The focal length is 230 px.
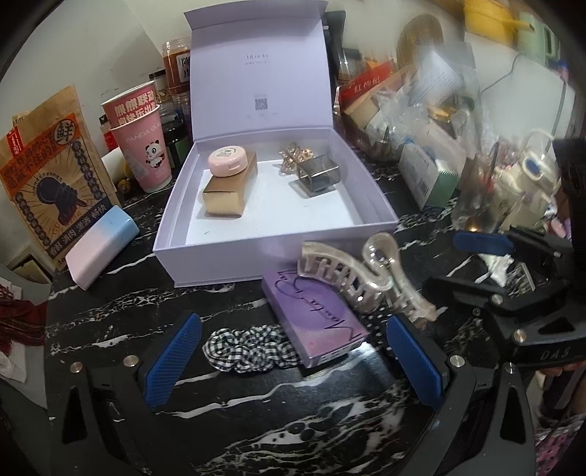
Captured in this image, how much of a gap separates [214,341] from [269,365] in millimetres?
45

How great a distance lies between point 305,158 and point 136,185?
1.034 ft

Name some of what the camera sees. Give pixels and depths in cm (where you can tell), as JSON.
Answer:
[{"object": "gold box", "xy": [228, 190], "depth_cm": 24.1}, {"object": "brown printed bag", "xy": [47, 172]}, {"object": "pink-blue case", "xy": [101, 245], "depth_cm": 20.8}, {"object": "purple card box", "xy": [315, 316], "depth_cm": 15.9}, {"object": "pink round compact", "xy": [227, 164], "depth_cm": 24.6}, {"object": "open lilac gift box", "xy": [370, 183], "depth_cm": 23.4}]

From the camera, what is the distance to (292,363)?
0.524 ft

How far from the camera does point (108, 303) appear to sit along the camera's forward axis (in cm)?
19.3

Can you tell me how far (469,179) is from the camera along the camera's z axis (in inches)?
9.56

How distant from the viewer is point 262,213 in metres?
0.274

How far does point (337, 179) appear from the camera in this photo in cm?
29.3

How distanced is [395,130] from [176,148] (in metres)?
0.371

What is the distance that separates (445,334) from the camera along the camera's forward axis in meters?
0.175

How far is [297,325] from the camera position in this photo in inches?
5.96

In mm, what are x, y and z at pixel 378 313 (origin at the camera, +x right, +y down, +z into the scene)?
(73, 55, 174)

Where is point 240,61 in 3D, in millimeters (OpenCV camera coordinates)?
(-82, -295, 257)

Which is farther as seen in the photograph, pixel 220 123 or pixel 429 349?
pixel 220 123

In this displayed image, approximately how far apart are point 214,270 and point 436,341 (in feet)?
0.739

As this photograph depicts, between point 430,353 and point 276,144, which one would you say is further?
point 276,144

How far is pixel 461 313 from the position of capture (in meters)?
0.187

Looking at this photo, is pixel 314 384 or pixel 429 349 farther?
pixel 314 384
